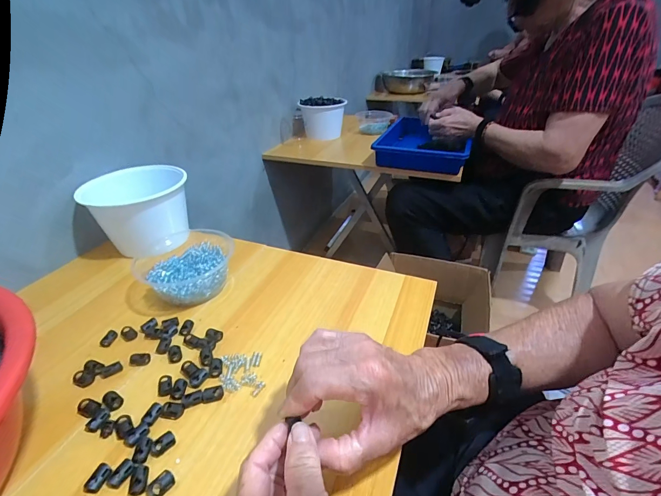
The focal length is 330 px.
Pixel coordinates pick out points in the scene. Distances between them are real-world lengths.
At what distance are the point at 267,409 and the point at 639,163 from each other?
1.140m

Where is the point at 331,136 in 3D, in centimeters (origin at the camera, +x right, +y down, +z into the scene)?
(0.3, -41.1, 121.0)

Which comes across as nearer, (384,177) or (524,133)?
(524,133)

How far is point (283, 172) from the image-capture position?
1.349 metres

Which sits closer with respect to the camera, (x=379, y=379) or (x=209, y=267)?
(x=379, y=379)

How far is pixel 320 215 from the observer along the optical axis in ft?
5.314

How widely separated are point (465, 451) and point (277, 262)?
366mm

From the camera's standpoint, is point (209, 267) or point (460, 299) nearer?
point (209, 267)

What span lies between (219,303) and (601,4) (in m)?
0.919

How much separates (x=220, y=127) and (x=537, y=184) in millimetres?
809

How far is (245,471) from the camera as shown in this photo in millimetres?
218

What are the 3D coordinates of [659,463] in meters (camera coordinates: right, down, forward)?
(0.174, 0.114, 0.174)

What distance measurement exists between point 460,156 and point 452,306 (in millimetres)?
460

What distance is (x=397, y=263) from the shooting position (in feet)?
3.291

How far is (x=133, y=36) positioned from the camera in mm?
596

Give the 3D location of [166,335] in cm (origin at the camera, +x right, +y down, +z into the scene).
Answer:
(-20.7, 11.0, 41.3)

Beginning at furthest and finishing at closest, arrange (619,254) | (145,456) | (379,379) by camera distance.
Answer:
(619,254)
(145,456)
(379,379)

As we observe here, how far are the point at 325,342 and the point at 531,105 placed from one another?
82.3 centimetres

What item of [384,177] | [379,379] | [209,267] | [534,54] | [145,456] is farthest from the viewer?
[384,177]

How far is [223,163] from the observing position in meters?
0.904

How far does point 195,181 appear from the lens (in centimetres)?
81.6

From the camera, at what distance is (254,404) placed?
342 mm

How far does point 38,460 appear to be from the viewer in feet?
0.990
